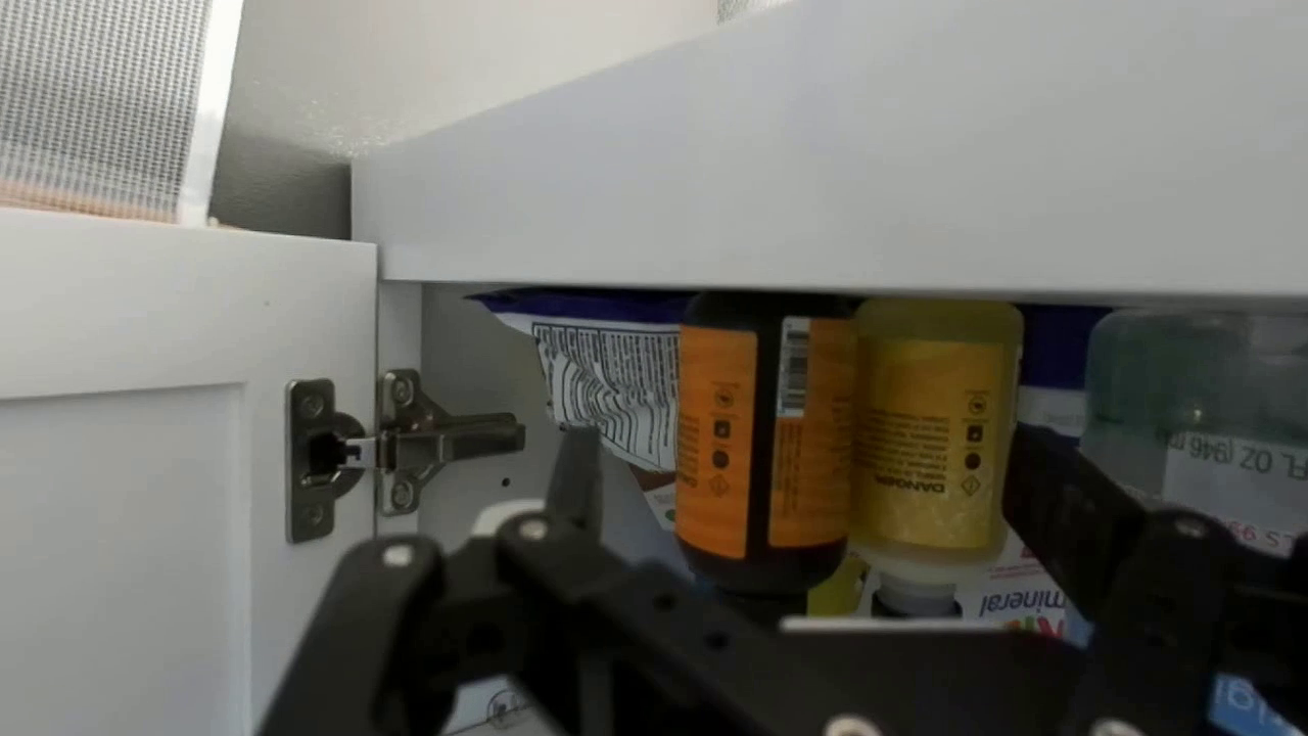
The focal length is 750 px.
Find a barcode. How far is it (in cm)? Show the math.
Pixel: (792, 381)
Edge pixels: (790, 416), (797, 319)
Span in pixels = √((797 − 790)² + (416 − 319)²) = 97 px
Real span ≈ 2.4 cm
Distance = focal length × real span / span in pixels = 750 × 2.4 / 97 = 18.6 cm
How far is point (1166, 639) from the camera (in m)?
0.085
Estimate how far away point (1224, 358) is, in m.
0.191
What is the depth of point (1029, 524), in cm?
14.9
